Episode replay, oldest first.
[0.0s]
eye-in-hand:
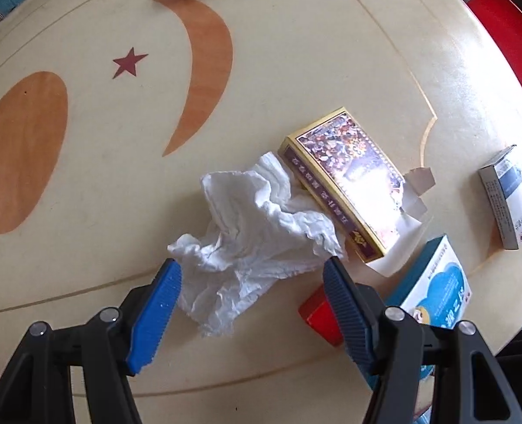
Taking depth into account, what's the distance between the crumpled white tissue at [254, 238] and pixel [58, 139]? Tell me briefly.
Estimated: 0.21 meters.
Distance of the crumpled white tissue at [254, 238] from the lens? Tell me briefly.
The crumpled white tissue at [254, 238] sits about 0.14 meters away.
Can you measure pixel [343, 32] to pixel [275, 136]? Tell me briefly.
roughly 0.13 meters
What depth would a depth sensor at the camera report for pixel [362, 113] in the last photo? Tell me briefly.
Around 0.19 meters.
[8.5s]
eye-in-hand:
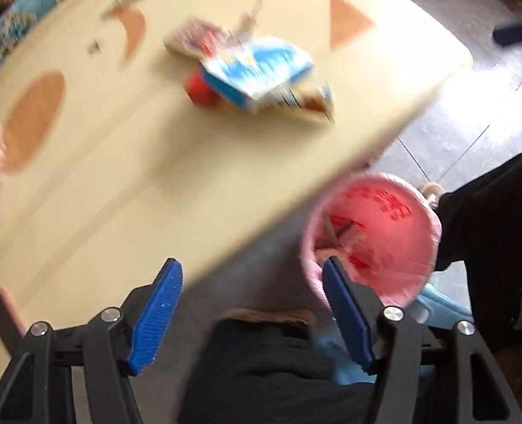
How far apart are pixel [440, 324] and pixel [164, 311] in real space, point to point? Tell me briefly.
Approximately 0.56 meters.
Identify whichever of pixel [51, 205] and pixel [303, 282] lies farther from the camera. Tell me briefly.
Pixel [303, 282] sits farther back.
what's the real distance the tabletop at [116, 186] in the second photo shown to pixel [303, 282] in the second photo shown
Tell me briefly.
Around 0.55 meters.
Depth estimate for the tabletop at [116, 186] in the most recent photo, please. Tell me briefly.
About 0.27 meters from the camera.
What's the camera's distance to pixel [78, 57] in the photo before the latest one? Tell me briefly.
Its depth is about 0.20 meters.
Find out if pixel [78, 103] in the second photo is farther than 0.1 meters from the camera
yes
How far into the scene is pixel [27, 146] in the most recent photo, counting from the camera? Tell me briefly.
It's roughly 0.30 meters from the lens.
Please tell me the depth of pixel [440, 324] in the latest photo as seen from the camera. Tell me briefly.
About 0.43 meters.
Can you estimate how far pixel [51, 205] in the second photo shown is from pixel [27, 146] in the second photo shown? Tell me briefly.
About 0.14 meters.
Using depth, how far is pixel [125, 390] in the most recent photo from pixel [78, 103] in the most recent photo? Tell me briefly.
About 0.40 meters apart.
